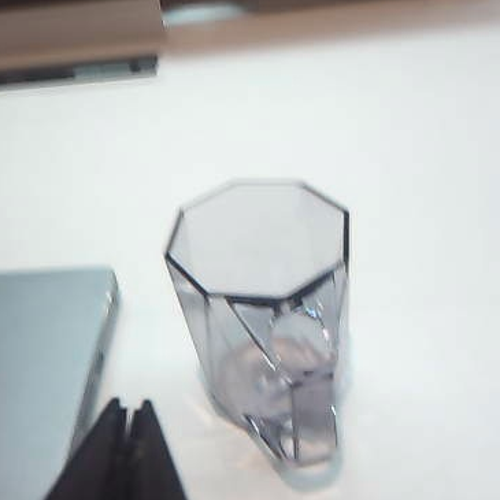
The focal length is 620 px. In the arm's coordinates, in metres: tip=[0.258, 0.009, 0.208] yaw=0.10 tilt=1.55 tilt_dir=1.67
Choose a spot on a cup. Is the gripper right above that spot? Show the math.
Cup: pixel (267, 315)
Where the gripper would land: below the image
Offset right in the image ≈ 0.023 m
Offset up in the image ≈ 0.110 m
Image right, in the arm's axes = (cos(yaw), sin(yaw)) = (cos(0.10), sin(0.10)) = (0.995, 0.100)
Image up, in the arm's axes = (-sin(yaw), cos(yaw)) = (-0.100, 0.995)
Move = offset right × image right + offset up × image up = 0.023 × (0.995, 0.100) + 0.110 × (-0.100, 0.995) = (0.012, 0.112) m
Goal = tip + move = (0.258, 0.009) + (0.012, 0.112) = (0.270, 0.121) m
Distance to move = √(0.012² + 0.112²) = 0.113 m
Lined up (within 0.02 m)? 0.113 ≥ 0.02, so no
